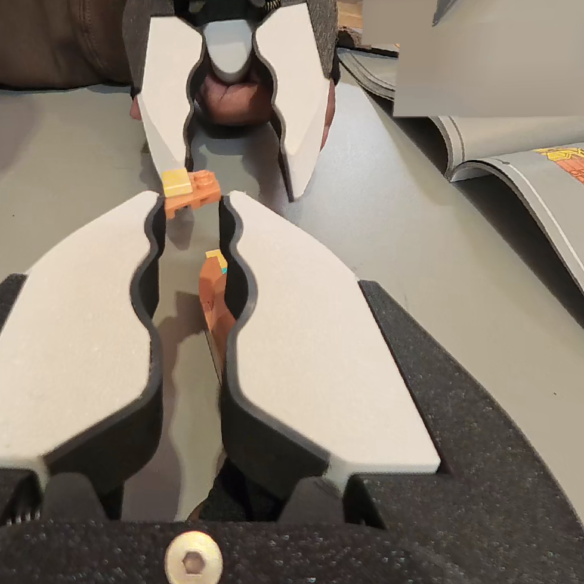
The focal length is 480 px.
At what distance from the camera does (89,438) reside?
65mm

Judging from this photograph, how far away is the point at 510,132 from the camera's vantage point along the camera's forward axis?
28.8 cm

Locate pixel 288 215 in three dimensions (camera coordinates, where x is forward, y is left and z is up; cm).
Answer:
(26.3, 0.4, 4.3)

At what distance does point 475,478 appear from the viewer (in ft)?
0.24

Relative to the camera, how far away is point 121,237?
0.329 feet

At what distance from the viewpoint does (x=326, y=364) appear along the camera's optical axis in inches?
3.26

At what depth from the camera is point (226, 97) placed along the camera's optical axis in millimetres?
251

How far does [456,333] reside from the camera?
0.737ft

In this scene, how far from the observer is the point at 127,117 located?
316mm

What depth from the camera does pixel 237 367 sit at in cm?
7.9
